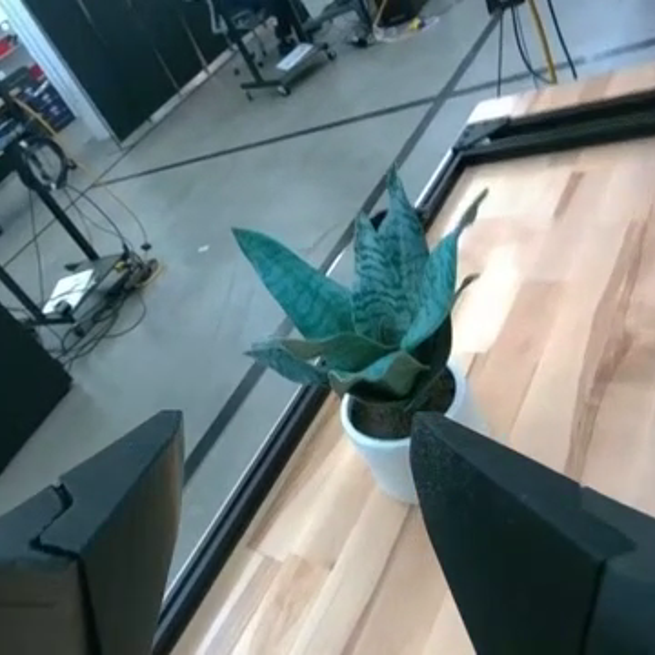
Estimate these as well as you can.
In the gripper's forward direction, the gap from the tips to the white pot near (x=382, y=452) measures 27.2 cm.
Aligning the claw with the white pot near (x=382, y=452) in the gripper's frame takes 8.8 cm to the right and 16.9 cm down.
